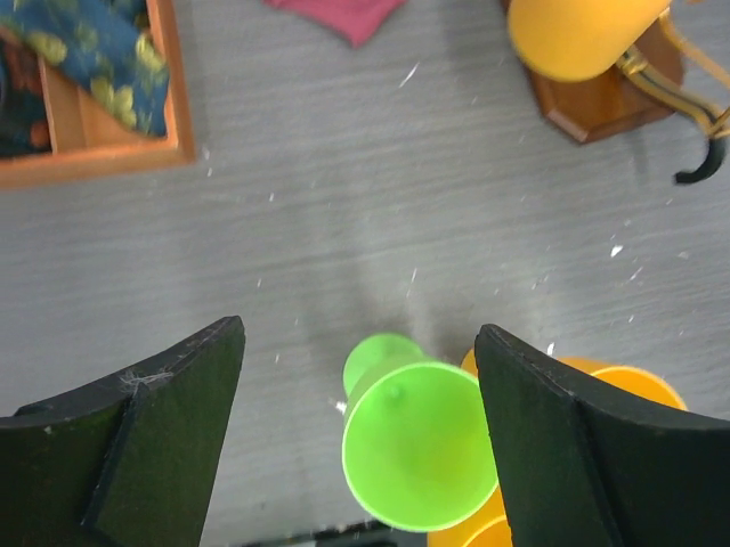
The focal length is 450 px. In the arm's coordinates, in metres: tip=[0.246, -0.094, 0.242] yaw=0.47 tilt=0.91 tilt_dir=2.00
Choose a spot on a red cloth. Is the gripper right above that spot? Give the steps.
Red cloth: pixel (356, 19)
Where the gripper would land: (346, 303)
Offset right in the image ≈ 0.004 m
Offset up in the image ≈ 0.239 m
Image right, in the arm's axes = (cos(yaw), sin(yaw)) = (cos(0.47), sin(0.47)) = (0.892, 0.453)
Image up, in the arm's axes = (-sin(yaw), cos(yaw)) = (-0.453, 0.892)
Move = offset right × image right + offset up × image up = 0.004 × (0.892, 0.453) + 0.239 × (-0.453, 0.892) = (-0.105, 0.215) m
New position = tip + move = (0.246, -0.094) + (-0.105, 0.215) = (0.141, 0.121) m
Length of the move = √((-0.105)² + 0.215²) = 0.239 m
Lined up (within 0.02 m)? 0.239 ≥ 0.02, so no
